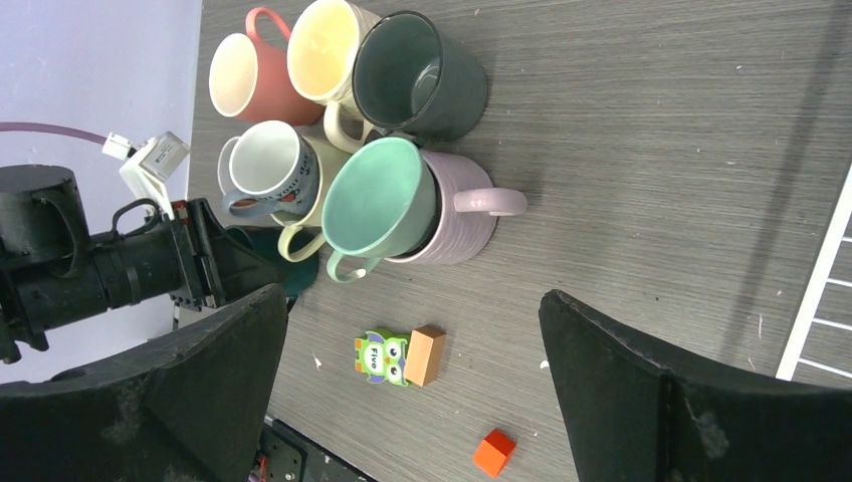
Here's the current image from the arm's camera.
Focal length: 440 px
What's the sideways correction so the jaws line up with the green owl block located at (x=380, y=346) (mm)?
38 to the left
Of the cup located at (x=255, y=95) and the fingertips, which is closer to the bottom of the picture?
the fingertips
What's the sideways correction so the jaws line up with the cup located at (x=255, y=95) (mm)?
155 to the left
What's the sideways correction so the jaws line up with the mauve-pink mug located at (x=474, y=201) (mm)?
43 to the right
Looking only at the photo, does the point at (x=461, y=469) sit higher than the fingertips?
no
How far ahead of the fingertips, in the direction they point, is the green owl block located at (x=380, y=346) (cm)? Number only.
12.5
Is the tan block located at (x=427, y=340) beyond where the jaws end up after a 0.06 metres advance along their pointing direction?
yes
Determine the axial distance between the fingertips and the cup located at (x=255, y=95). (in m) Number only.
0.297
